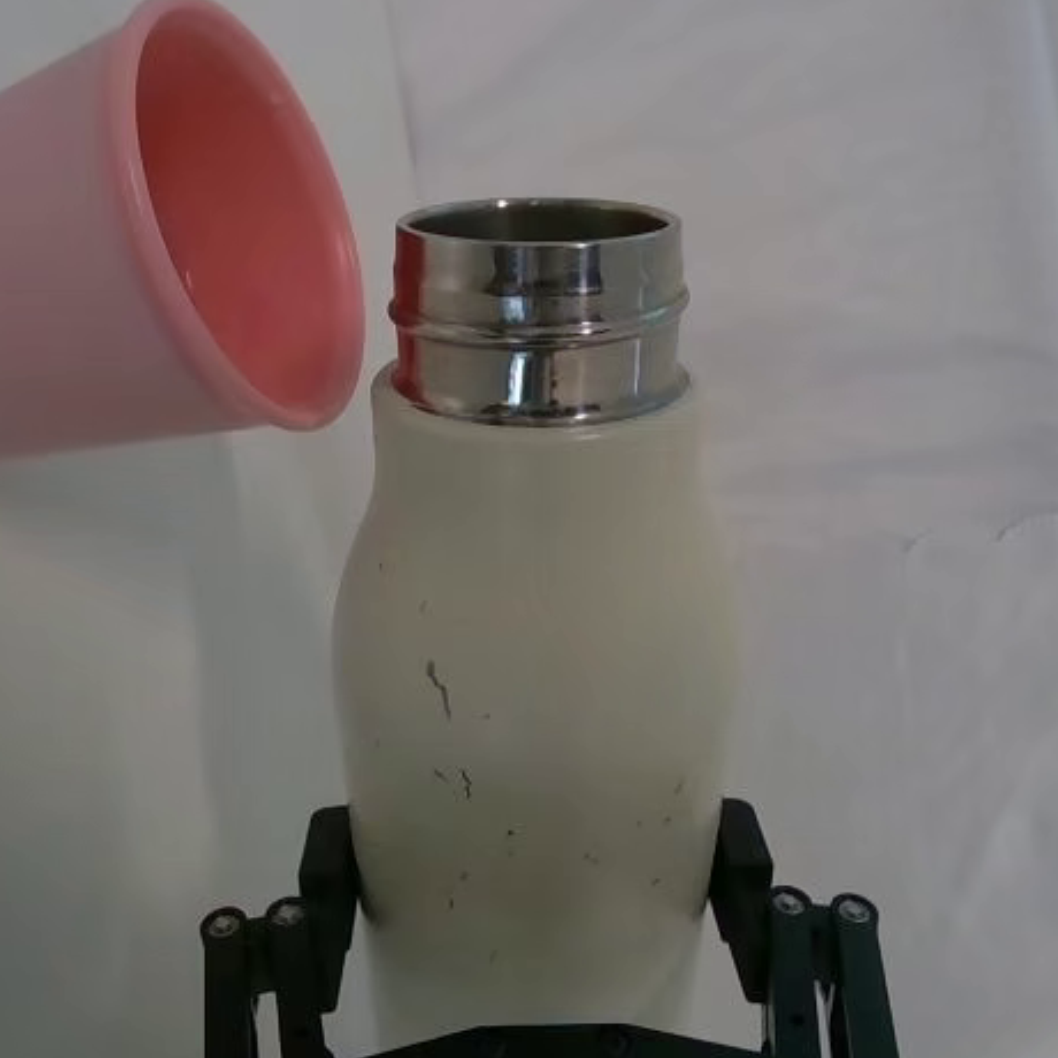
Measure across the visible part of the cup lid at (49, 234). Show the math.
True size ≈ 5.5 cm
Edges: (32, 77), (72, 447)
Size in the image = √((72 - 32)² + (447 - 77)²) = 372 px
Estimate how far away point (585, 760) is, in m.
0.125
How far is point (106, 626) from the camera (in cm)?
21.3
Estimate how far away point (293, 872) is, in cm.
26.8
